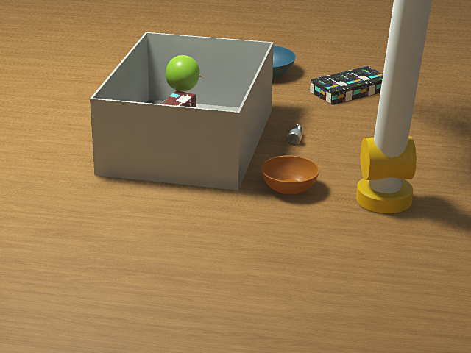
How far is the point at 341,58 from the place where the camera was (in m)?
2.644

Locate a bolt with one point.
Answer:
(295, 135)

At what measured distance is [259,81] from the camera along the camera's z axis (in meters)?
2.112

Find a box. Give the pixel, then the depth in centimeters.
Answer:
(347, 85), 238.7 centimeters

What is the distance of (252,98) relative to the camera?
2.039 metres

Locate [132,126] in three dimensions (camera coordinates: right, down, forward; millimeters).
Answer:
(-204, -100, 1969)

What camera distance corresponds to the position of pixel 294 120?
2.290 meters

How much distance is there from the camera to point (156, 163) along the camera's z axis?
6.551ft

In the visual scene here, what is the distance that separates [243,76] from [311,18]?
0.705 m

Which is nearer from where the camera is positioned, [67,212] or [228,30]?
[67,212]

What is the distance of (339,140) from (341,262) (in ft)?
1.640

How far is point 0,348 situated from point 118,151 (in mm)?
581

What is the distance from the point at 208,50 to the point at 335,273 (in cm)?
76.5

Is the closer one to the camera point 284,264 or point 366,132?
point 284,264

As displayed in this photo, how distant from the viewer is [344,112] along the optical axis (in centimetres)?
233.0

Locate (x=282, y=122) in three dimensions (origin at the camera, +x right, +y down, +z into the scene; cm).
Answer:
(10.7, -12.4, 227.9)

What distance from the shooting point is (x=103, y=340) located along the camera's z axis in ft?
5.086

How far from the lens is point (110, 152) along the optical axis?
200.6cm

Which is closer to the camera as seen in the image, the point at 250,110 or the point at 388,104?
the point at 388,104
